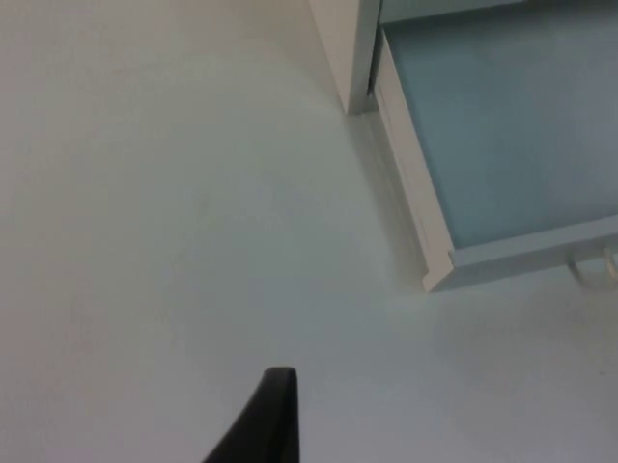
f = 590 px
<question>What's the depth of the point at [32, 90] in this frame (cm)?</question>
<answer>Looks like 51.8 centimeters.</answer>
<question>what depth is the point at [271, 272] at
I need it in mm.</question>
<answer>The camera is 449 millimeters from the point at [271, 272].</answer>
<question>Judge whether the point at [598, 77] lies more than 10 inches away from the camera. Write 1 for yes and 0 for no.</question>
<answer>1</answer>
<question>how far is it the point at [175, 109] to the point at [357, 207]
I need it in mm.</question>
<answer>Around 181 millimeters, point to point.</answer>
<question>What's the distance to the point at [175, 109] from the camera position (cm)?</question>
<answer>The camera is 51.2 centimeters from the point at [175, 109].</answer>
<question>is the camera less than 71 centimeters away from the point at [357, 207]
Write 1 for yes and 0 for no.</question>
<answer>1</answer>
